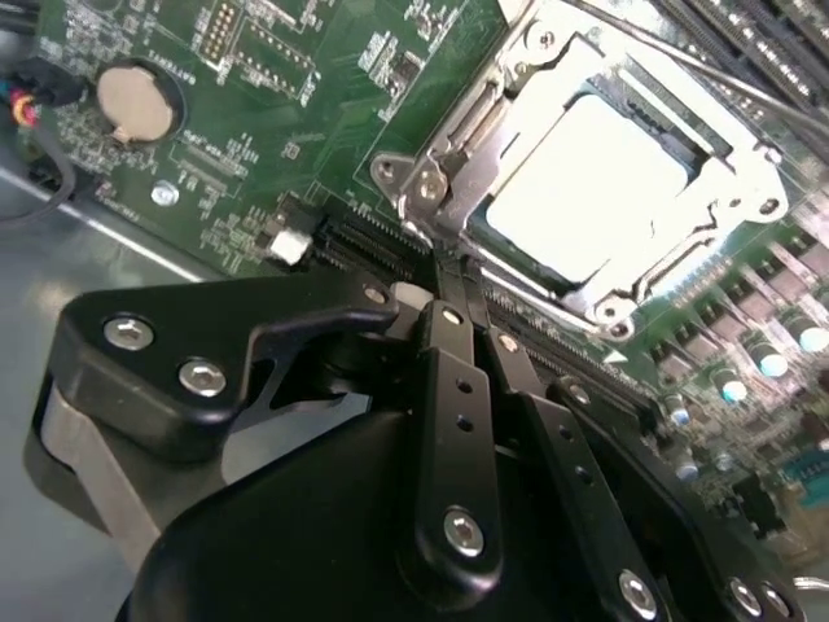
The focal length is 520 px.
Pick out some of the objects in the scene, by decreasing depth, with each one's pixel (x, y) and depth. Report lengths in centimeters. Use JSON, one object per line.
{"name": "cylindrical capacitor", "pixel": [723, 460], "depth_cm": 20.4}
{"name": "cylindrical capacitor", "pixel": [681, 460], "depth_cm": 20.2}
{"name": "cylindrical capacitor", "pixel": [817, 429], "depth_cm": 18.4}
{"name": "cylindrical capacitor", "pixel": [675, 407], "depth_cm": 18.3}
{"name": "cylindrical capacitor", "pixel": [728, 384], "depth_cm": 17.3}
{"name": "cylindrical capacitor", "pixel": [770, 362], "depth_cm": 16.6}
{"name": "cylindrical capacitor", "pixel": [811, 337], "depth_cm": 15.9}
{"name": "black memory slot", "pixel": [333, 253], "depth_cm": 15.8}
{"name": "green motherboard", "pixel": [280, 101], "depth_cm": 13.9}
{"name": "black cable", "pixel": [42, 136], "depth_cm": 13.2}
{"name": "black memory slot", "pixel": [694, 35], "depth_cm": 12.1}

